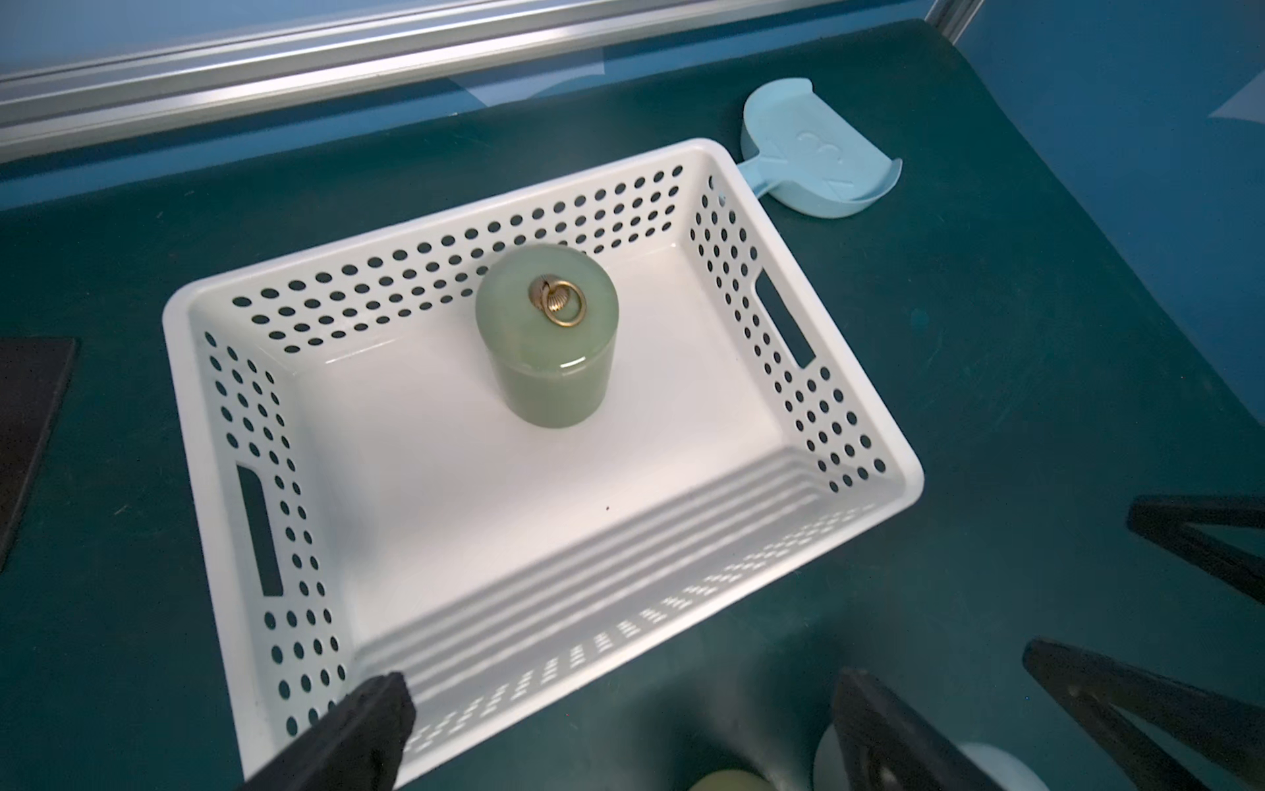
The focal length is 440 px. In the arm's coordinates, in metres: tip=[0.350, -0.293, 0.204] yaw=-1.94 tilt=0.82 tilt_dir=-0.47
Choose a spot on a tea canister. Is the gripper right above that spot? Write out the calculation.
Tea canister: pixel (547, 335)
Where the gripper would land: (594, 630)
Error right in the image ≈ -0.029 m
Error up in the image ≈ 0.136 m
Image right, in the arm's axes = (cos(yaw), sin(yaw)) = (cos(-1.94), sin(-1.94)) = (-0.361, -0.933)
Image up, in the arm's axes = (-sin(yaw), cos(yaw)) = (0.933, -0.361)
Move = error right * image right + error up * image up = -0.029 * (-0.361, -0.933) + 0.136 * (0.933, -0.361) = (0.137, -0.022) m
New position = tip + move = (0.350, -0.293) + (0.137, -0.022) = (0.487, -0.315) m
Length of the move = sqrt(0.137^2 + (-0.022)^2) = 0.139 m
Lined up (within 0.02 m)? 0.139 >= 0.02, so no
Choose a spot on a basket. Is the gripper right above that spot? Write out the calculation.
Basket: pixel (890, 445)
Where the gripper would land: (594, 630)
Error right in the image ≈ 0.159 m
Error up in the image ≈ 0.090 m
Image right, in the arm's axes = (cos(yaw), sin(yaw)) = (cos(-1.94), sin(-1.94)) = (-0.361, -0.933)
Image up, in the arm's axes = (-sin(yaw), cos(yaw)) = (0.933, -0.361)
Move = error right * image right + error up * image up = 0.159 * (-0.361, -0.933) + 0.090 * (0.933, -0.361) = (0.027, -0.181) m
New position = tip + move = (0.350, -0.293) + (0.027, -0.181) = (0.377, -0.474) m
Length of the move = sqrt(0.027^2 + (-0.181)^2) = 0.183 m
Lined up (within 0.02 m)? 0.183 >= 0.02, so no
